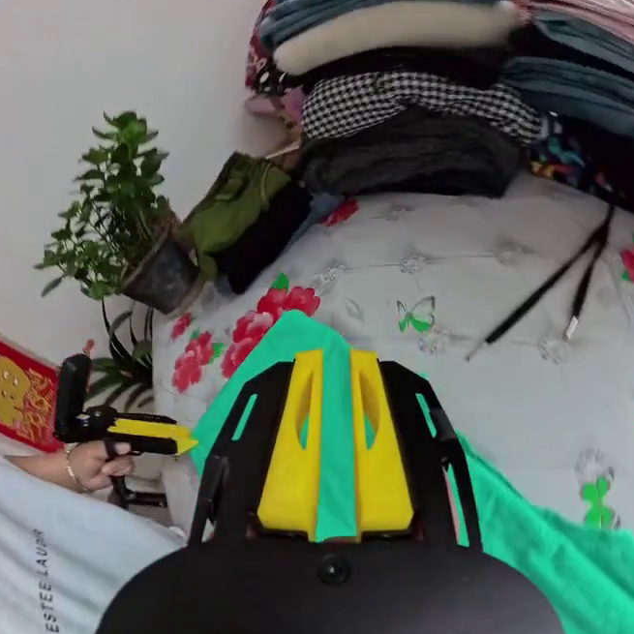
Tell me the distance between the camera and point (511, 476). (Unit: inches) Leave out the unit. Answer: 7.5
Please report the distance between the lens and point (368, 212). (Unit: inches) Leave out the unit. Answer: 22.2
Which is further off, point (390, 488) or point (528, 477)? Answer: point (528, 477)
